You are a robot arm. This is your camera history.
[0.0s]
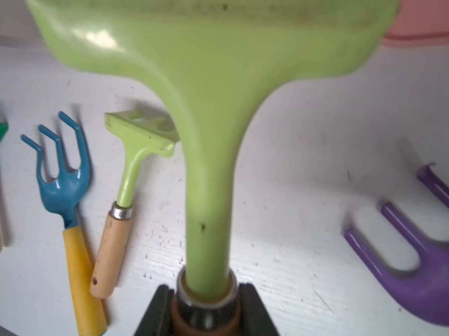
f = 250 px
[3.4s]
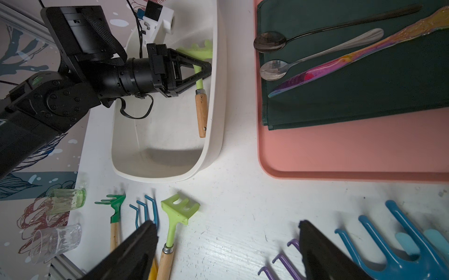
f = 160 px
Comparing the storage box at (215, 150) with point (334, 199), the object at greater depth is the storage box at (215, 150).
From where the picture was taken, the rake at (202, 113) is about 30.0 centimeters away.
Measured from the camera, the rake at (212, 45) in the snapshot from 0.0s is 5.0 centimeters away.
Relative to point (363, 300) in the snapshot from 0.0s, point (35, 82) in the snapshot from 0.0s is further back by 8.6 centimeters.
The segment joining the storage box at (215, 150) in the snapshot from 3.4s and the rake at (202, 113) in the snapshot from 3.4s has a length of 7.5 centimeters.
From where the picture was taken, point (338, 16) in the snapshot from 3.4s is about 24.0 centimeters away.
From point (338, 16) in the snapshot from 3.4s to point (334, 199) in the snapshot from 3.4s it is 25.2 centimeters.
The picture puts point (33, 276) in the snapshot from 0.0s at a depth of 28.8 centimeters.
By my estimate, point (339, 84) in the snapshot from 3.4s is 22.3 centimeters from the camera.
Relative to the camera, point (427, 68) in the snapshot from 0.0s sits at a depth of 18.8 centimeters.
